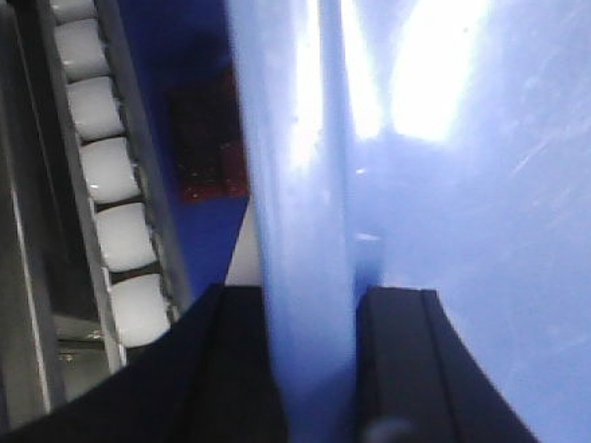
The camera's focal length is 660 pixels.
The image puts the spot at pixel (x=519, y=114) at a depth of 14 cm.
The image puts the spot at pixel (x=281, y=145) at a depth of 9 cm.
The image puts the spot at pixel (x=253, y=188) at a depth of 9 cm.
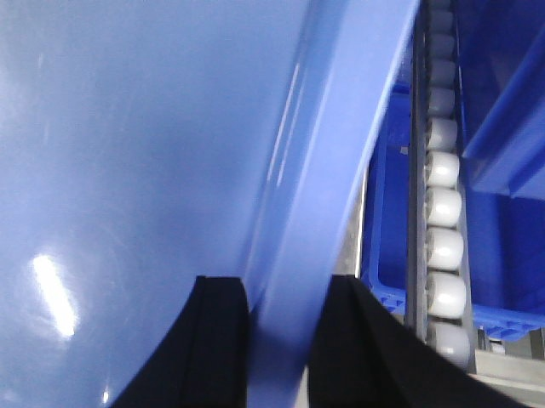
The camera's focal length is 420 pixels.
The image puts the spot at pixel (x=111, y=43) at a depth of 17 cm.
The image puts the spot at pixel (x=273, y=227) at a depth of 11 cm.
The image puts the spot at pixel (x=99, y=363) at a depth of 18 cm.
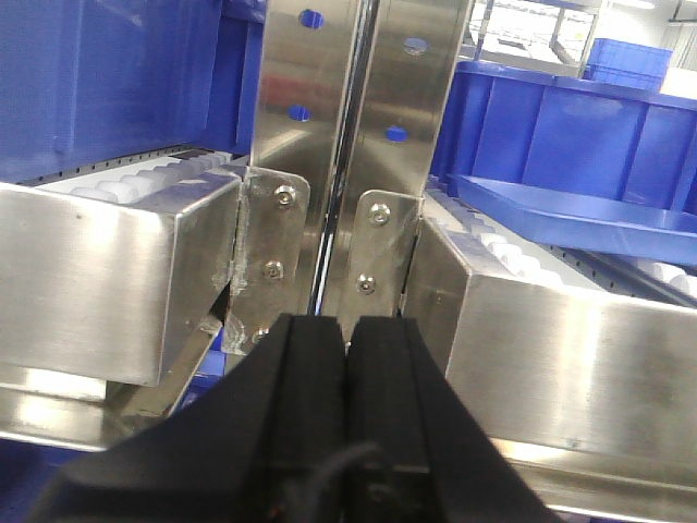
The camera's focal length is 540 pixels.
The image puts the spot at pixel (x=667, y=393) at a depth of 22 cm.
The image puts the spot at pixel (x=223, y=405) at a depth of 8 cm.
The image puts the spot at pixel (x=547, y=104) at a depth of 68 cm.
